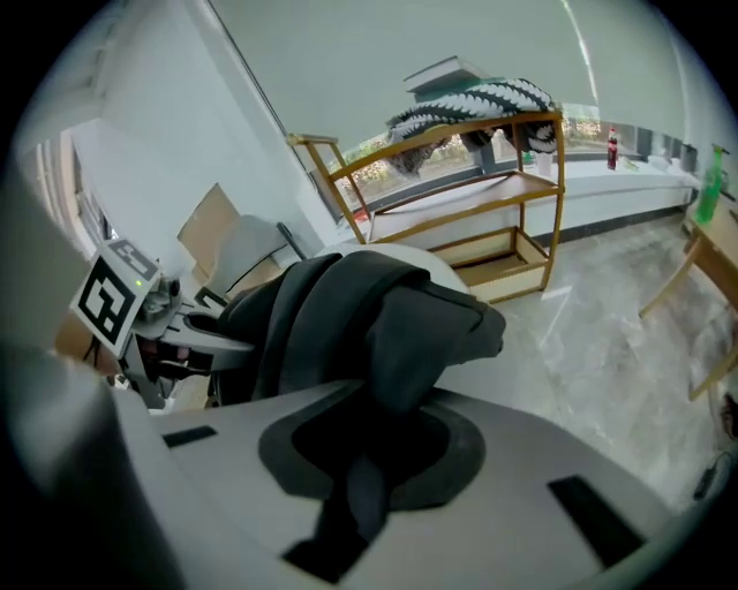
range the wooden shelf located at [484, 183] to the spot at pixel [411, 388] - 80 centimetres
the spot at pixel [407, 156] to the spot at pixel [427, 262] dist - 45 centimetres
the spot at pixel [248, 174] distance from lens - 61 centimetres
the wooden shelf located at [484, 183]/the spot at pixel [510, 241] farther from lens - The spot at pixel [510, 241]
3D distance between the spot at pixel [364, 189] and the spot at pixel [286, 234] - 56 centimetres
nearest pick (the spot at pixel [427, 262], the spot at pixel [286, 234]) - The spot at pixel [427, 262]
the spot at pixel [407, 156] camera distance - 54 centimetres
